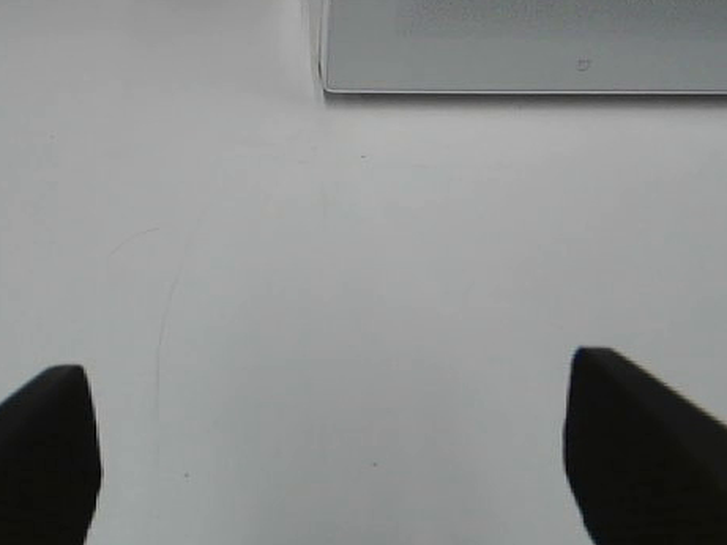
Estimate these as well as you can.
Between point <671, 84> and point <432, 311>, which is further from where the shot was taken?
Point <671, 84>
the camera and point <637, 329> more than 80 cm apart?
No
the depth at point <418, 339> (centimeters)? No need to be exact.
Approximately 43 cm
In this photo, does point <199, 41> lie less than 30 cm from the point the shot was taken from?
No
